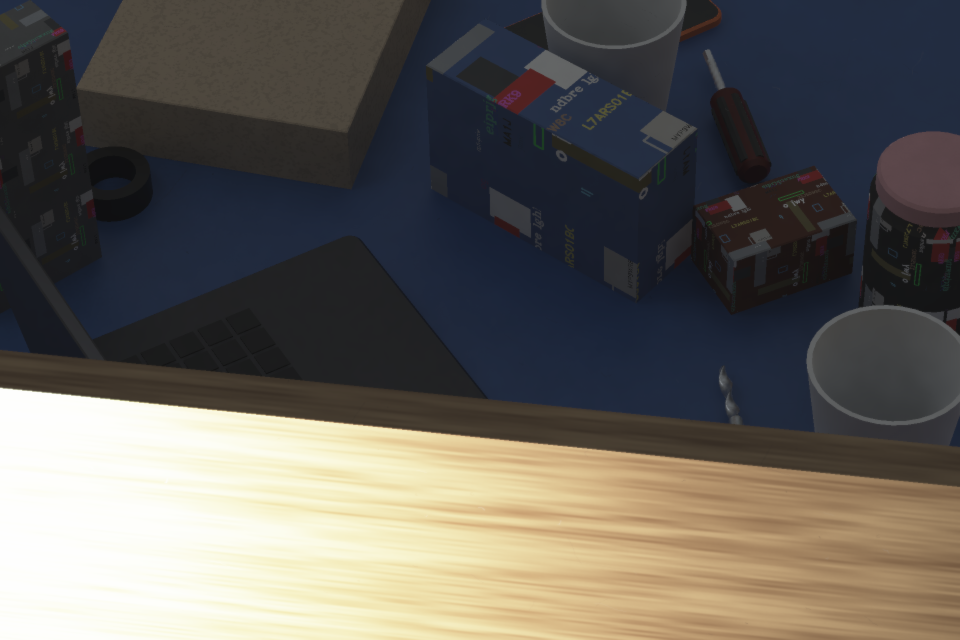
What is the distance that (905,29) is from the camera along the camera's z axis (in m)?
2.054

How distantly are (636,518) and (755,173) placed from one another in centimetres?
78.7

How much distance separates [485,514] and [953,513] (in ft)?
0.590

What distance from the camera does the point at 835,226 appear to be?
1857mm

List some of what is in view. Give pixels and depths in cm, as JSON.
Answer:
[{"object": "screwdriver", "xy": [737, 129], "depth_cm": 195.7}]

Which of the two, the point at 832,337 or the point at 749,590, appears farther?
the point at 832,337

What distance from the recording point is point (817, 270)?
6.158 feet

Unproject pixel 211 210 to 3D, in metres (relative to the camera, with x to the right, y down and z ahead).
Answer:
(-0.170, -0.069, 1.945)

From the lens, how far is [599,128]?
1836 mm

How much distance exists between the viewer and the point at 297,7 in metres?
2.005

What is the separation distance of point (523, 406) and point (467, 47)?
0.745 meters

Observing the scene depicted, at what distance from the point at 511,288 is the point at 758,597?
70.5 cm

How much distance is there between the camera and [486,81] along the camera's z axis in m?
1.867

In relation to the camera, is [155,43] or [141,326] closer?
[141,326]

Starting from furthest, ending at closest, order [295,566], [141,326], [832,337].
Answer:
1. [141,326]
2. [832,337]
3. [295,566]

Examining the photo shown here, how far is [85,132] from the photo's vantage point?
1.980 meters

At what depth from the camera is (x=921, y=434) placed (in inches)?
66.22

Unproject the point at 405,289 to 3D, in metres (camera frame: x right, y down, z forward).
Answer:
(-0.046, -0.019, 1.892)
